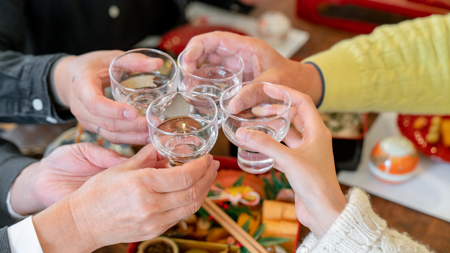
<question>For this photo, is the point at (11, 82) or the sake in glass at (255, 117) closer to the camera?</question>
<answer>sake in glass at (255, 117)</answer>
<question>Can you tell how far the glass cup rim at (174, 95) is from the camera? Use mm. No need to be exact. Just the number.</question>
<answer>542</answer>
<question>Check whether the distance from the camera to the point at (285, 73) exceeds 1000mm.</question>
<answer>Nope</answer>
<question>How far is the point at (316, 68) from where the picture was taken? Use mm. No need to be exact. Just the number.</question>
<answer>699</answer>
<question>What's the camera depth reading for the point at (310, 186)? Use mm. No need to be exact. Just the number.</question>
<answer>488</answer>
